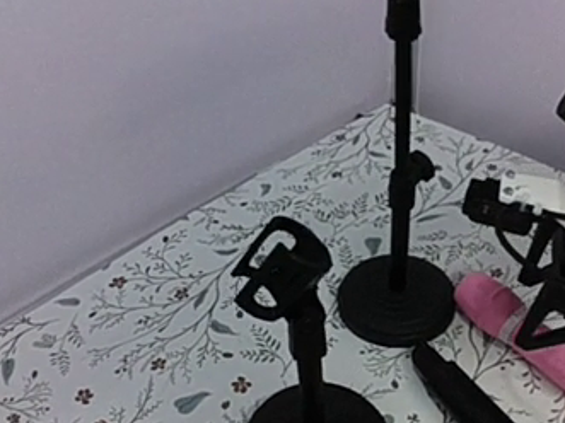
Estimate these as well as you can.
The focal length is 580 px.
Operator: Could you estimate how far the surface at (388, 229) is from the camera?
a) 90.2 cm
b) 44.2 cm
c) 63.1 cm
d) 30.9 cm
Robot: c
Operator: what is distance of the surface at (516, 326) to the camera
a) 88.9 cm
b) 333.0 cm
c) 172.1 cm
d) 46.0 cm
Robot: d
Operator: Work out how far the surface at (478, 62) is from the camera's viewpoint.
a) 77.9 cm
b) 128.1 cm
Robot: a
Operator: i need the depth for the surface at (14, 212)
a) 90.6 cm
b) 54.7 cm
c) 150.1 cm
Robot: b
